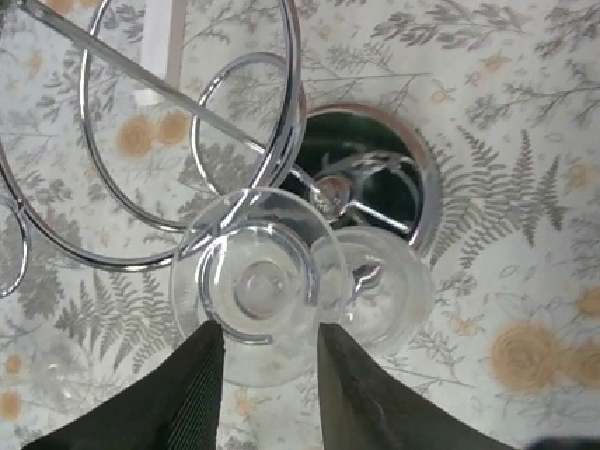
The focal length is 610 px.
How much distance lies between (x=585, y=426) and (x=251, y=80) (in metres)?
0.350

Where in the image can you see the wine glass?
(257, 282)

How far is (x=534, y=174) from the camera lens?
0.408m

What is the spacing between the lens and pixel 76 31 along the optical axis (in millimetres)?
211

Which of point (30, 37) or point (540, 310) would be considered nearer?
point (540, 310)

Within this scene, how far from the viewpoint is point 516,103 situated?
419 mm

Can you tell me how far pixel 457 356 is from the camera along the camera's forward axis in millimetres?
410

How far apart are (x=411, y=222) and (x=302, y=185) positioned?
86 millimetres

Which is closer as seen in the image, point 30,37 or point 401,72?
point 401,72

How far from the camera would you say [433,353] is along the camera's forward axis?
0.417 meters

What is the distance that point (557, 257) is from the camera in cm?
39.6

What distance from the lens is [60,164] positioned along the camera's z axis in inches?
22.55

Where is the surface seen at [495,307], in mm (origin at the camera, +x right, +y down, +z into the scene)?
(129, 55, 406)

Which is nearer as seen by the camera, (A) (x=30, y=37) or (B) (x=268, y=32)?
(B) (x=268, y=32)

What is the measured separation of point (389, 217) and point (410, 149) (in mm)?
49

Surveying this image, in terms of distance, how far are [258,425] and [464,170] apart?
243 mm

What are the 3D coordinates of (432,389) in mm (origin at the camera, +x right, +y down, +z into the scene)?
(90, 113, 414)

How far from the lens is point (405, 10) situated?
458 mm
